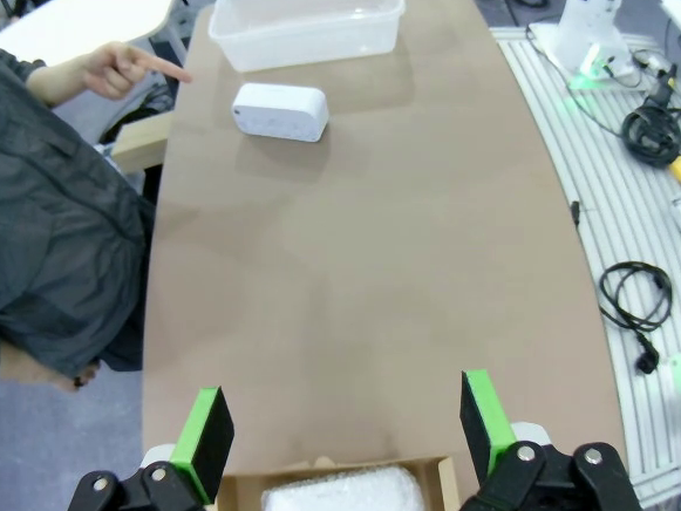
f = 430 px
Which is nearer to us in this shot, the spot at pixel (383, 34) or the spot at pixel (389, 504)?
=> the spot at pixel (389, 504)
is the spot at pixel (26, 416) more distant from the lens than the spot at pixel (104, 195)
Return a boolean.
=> true
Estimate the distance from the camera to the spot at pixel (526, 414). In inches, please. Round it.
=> roughly 17 in
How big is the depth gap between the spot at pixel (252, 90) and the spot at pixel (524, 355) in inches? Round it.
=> roughly 5 in
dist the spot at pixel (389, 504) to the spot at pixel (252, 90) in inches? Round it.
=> roughly 22 in
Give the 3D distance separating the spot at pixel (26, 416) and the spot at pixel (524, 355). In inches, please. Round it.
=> roughly 77 in
